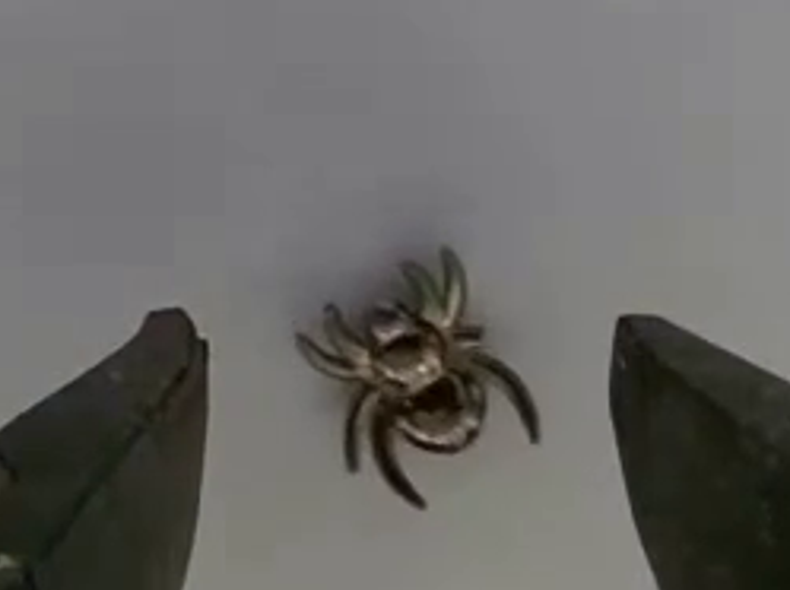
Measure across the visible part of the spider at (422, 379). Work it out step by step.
True size: about 2.2 cm
Endpoints: (344, 421), (488, 346)
Size in pixels = sqrt((488 - 344)^2 + (421 - 346)^2) = 162 px
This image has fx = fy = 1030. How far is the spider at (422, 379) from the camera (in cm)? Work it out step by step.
Distance from the camera = focal length * true size / size in pixels = 1030 * 2.2 / 162 = 14.0 cm
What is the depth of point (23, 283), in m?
0.13
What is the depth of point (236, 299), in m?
0.13
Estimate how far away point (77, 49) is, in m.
0.12
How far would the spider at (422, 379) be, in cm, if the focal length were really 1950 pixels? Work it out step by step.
Distance from the camera = focal length * true size / size in pixels = 1950 * 2.2 / 162 = 26.5 cm
